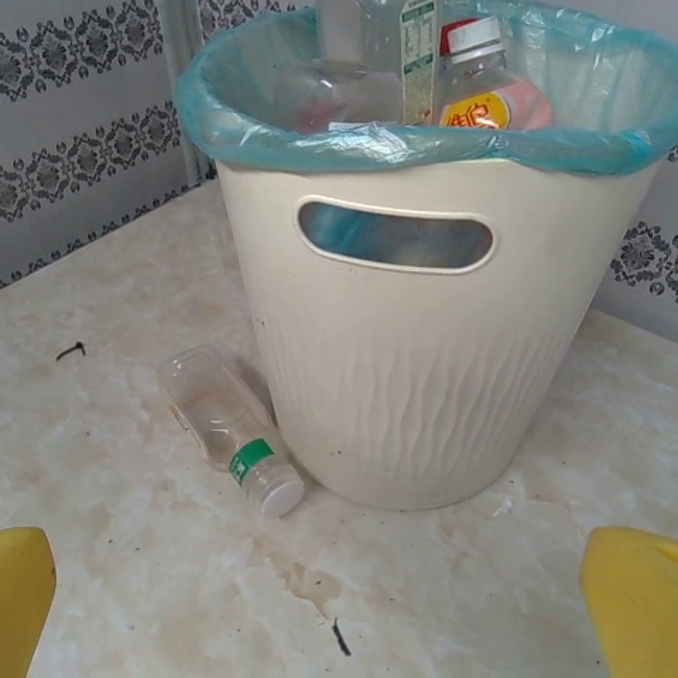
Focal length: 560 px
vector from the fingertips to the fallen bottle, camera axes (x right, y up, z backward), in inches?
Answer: -2.9, -1.1, -13.5
